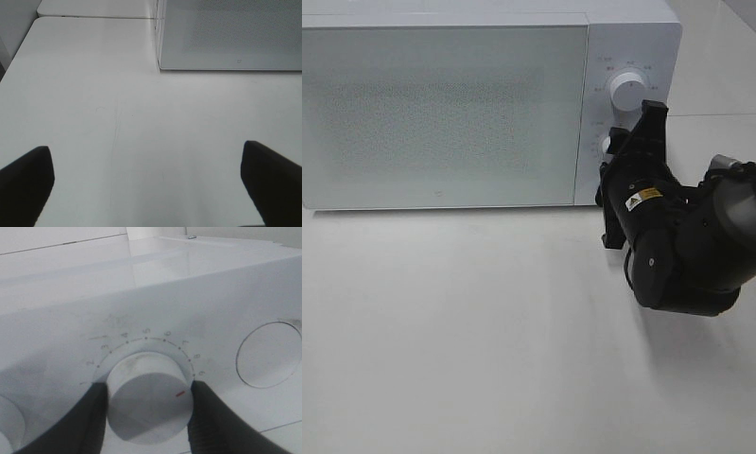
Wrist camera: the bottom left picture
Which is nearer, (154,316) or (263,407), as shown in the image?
(154,316)

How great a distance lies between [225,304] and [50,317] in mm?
78

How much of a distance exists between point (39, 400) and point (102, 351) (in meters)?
0.037

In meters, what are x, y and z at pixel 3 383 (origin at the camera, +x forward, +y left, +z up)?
(0.116, 0.064, -0.018)

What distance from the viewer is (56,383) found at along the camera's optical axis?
123mm

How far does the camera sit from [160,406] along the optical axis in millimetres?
110

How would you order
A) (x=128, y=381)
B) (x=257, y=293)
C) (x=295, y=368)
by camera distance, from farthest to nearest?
(x=295, y=368), (x=257, y=293), (x=128, y=381)

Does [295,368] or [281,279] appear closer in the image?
[281,279]

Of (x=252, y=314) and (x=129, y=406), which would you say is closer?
(x=129, y=406)

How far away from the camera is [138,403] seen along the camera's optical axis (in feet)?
0.356

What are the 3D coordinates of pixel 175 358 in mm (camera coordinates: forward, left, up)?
(127, -12, -9)

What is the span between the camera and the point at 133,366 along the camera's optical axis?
0.113m

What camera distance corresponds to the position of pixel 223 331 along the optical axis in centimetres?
13.0

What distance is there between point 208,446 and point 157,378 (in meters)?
0.031

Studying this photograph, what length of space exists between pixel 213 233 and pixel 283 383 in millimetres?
182

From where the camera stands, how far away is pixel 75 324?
11.4 centimetres

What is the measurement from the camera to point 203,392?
11.0 centimetres

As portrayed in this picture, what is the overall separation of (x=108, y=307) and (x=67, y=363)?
3.2cm

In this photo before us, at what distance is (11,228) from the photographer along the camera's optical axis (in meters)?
0.595

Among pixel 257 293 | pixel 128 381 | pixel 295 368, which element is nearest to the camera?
pixel 128 381

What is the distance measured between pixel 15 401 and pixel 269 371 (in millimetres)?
127

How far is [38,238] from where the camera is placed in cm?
61.6

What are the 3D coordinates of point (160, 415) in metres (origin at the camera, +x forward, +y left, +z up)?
(0.111, -0.004, -0.031)
